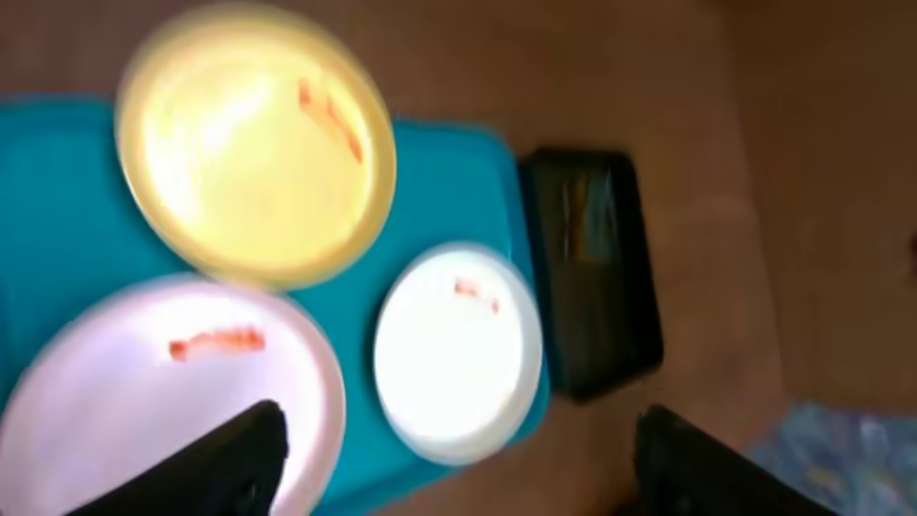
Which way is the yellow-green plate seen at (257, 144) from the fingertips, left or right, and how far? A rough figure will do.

It's 14 cm left.

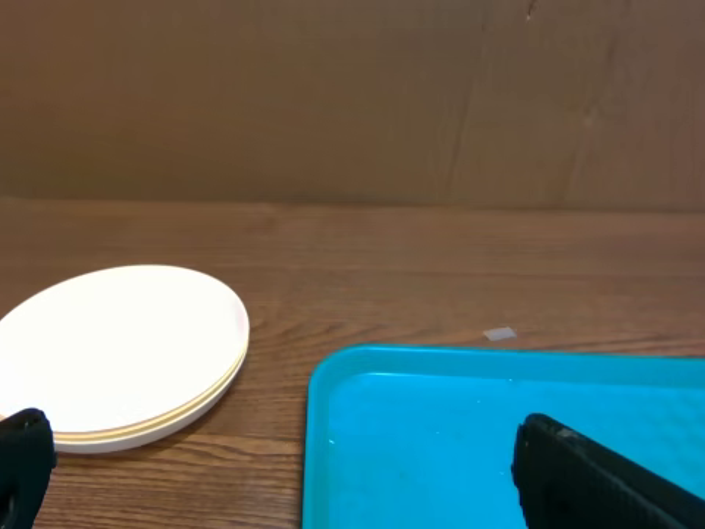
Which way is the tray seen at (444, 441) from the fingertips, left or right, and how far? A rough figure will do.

It's 10 cm right.

